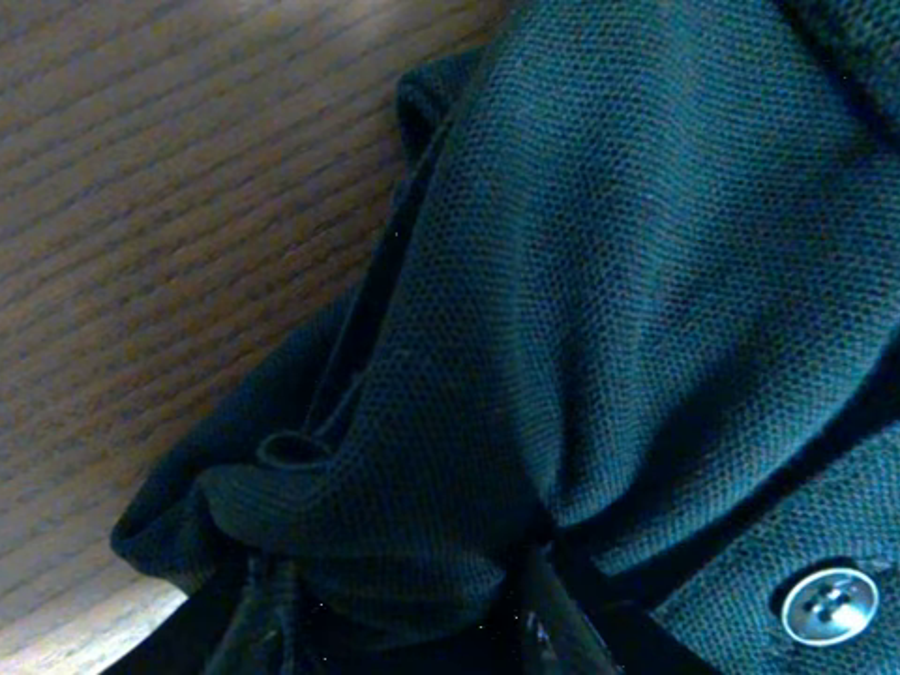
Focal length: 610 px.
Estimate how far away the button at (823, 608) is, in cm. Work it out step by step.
Real span ≈ 1.6 cm
Edge pixels: (782, 625), (876, 588)
Span in pixels = √((876 - 782)² + (625 - 588)²) = 101 px
Depth = focal length × real span / span in pixels = 610 × 1.6 / 101 = 9.7 cm
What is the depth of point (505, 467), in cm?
8.1
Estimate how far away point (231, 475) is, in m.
0.083
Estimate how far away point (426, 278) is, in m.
0.076
